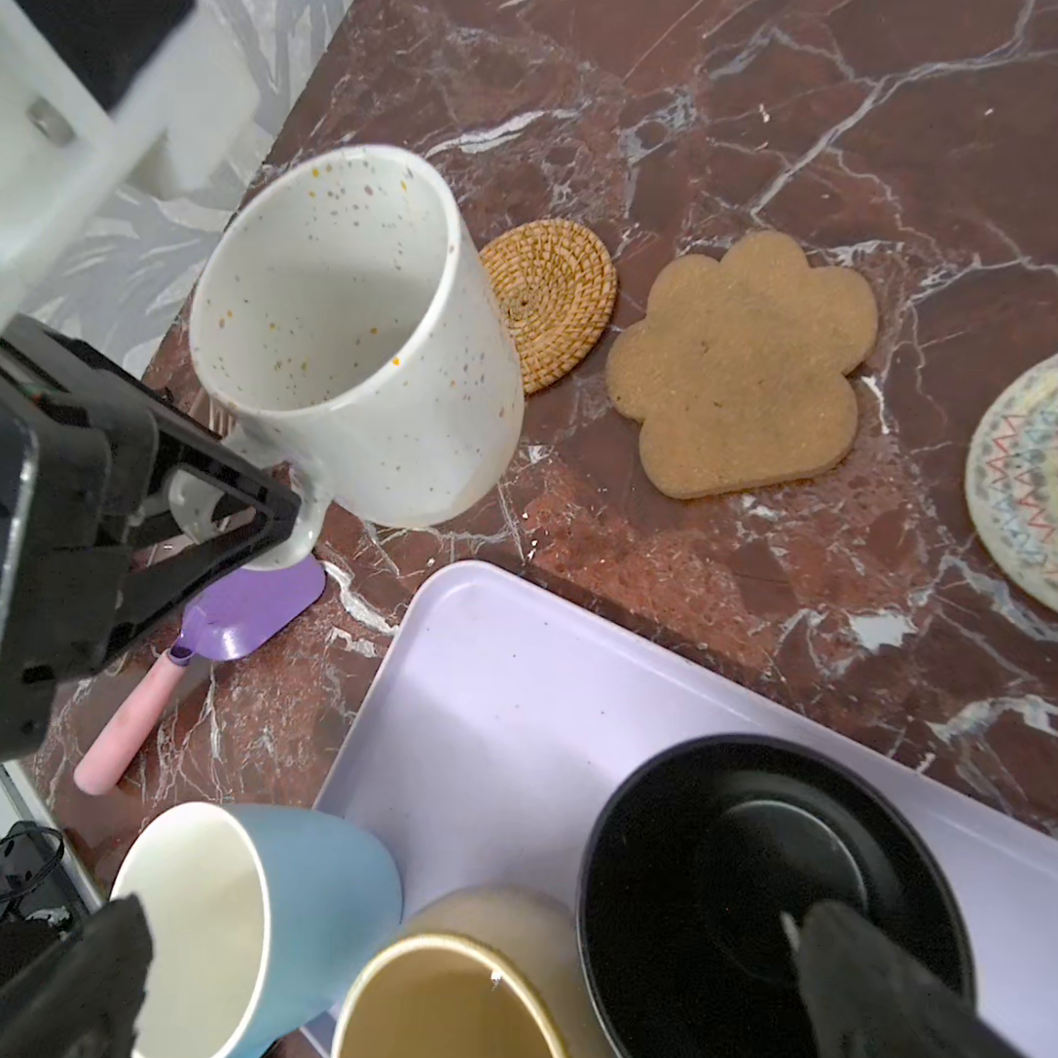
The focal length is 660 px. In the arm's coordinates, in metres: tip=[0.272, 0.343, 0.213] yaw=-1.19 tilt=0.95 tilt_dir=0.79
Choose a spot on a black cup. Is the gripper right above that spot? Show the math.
Black cup: pixel (745, 828)
Spot straight below the gripper: (697, 866)
Gap right in the image ≈ 0.019 m
Gap up in the image ≈ 0.012 m
Image right, in the arm's axes = (cos(yaw), sin(yaw)) = (cos(-1.19), sin(-1.19)) = (0.372, -0.928)
Image up, in the arm's axes = (-sin(yaw), cos(yaw)) = (0.928, 0.372)
Move = gap right * image right + gap up * image up = 0.019 * (0.372, -0.928) + 0.012 * (0.928, 0.372) = (0.018, -0.013) m
Goal = tip + move = (0.272, 0.343) + (0.018, -0.013) = (0.290, 0.330) m
Length of the move = sqrt(0.018^2 + (-0.013)^2) = 0.022 m
Lined up (within 0.02 m)? 0.022 >= 0.02, so no
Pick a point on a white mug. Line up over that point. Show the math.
White mug: pixel (348, 338)
Spot straight below the gripper: (697, 866)
Gap right in the image ≈ -0.088 m
Gap up in the image ≈ 0.182 m
Image right, in the arm's axes = (cos(yaw), sin(yaw)) = (cos(-1.19), sin(-1.19)) = (0.372, -0.928)
Image up, in the arm's axes = (-sin(yaw), cos(yaw)) = (0.928, 0.372)
Move = gap right * image right + gap up * image up = -0.088 * (0.372, -0.928) + 0.182 * (0.928, 0.372) = (0.136, 0.149) m
Goal = tip + move = (0.272, 0.343) + (0.136, 0.149) = (0.408, 0.492) m
Length of the move = sqrt(0.136^2 + 0.149^2) = 0.202 m
Lined up before the move (within 0.02 m)? 0.202 >= 0.02, so no
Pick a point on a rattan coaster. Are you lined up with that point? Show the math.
Rattan coaster: pixel (550, 265)
Spot straight below the gripper: (697, 866)
Gap right in the image ≈ -0.042 m
Gap up in the image ≈ 0.291 m
Image right, in the arm's axes = (cos(yaw), sin(yaw)) = (cos(-1.19), sin(-1.19)) = (0.372, -0.928)
Image up, in the arm's axes = (-sin(yaw), cos(yaw)) = (0.928, 0.372)
Move = gap right * image right + gap up * image up = -0.042 * (0.372, -0.928) + 0.291 * (0.928, 0.372) = (0.254, 0.147) m
Goal = tip + move = (0.272, 0.343) + (0.254, 0.147) = (0.526, 0.490) m
Length of the move = sqrt(0.254^2 + 0.147^2) = 0.293 m
Lined up (within 0.02 m)? 0.293 >= 0.02, so no
